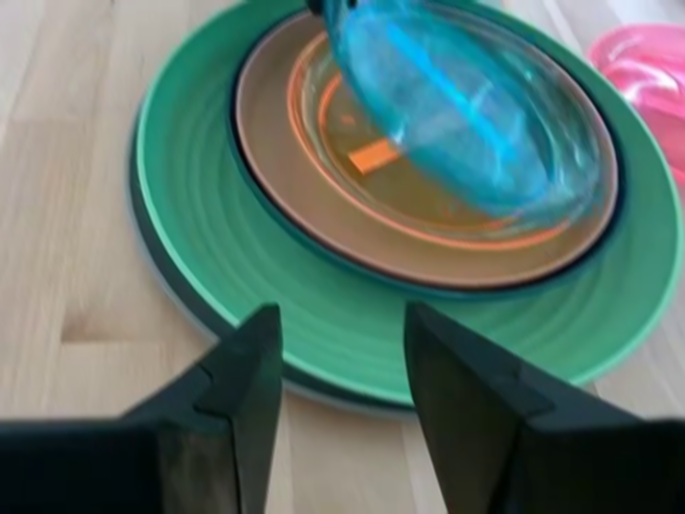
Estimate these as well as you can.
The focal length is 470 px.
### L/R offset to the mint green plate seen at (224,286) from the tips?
Left: 0.039 m.

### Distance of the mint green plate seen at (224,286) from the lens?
0.186 m.

